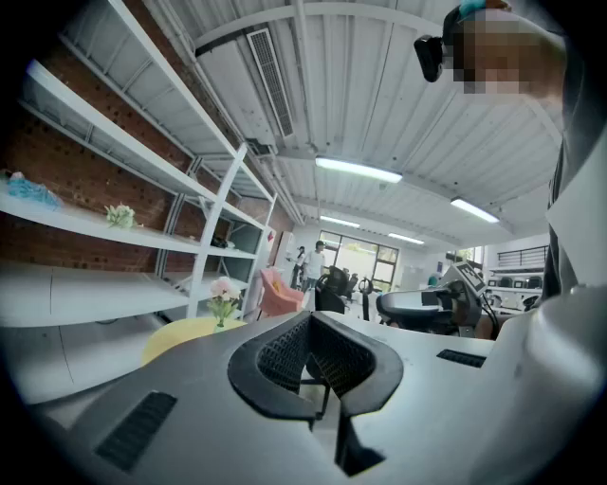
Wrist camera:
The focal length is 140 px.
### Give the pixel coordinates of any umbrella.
not in view

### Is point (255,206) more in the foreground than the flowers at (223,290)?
no

